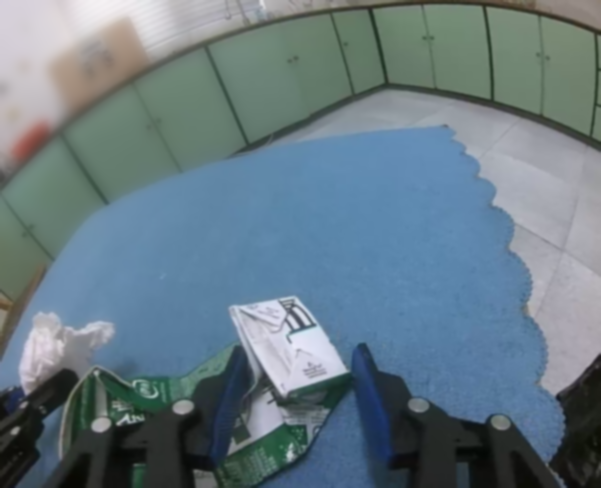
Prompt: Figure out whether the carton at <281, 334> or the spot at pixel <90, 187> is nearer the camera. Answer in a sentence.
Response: It's the carton at <281, 334>.

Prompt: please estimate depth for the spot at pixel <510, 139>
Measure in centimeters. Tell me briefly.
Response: Estimated at 115.1 cm.

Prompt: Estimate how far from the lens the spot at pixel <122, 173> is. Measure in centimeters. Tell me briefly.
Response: About 129.1 cm.

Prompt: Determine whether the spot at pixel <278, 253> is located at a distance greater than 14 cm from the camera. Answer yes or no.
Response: Yes

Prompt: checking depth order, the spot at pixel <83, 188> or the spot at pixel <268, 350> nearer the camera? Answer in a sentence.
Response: That's the spot at pixel <268, 350>.

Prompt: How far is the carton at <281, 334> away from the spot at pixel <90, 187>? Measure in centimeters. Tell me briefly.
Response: Just about 157.9 cm.

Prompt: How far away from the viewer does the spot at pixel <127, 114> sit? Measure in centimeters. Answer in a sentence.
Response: That's 117.3 cm.

